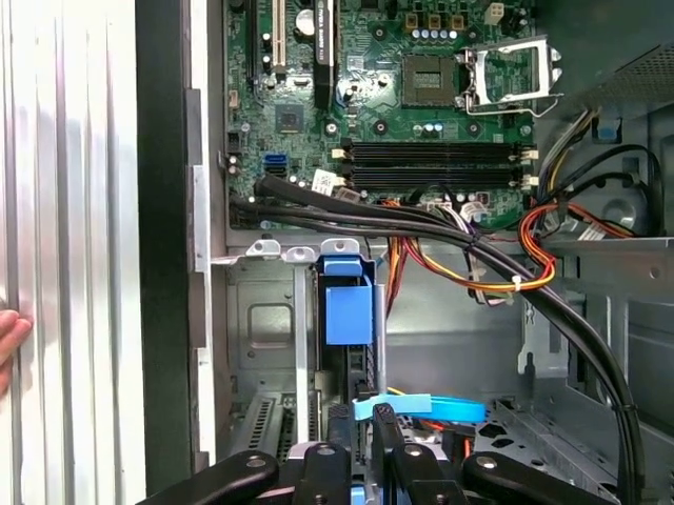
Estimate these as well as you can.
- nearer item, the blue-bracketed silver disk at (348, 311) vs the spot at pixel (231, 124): the blue-bracketed silver disk at (348, 311)
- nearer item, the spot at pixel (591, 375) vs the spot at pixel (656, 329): the spot at pixel (656, 329)
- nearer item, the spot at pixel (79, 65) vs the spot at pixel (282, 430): the spot at pixel (282, 430)
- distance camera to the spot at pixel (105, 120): 33.3 cm
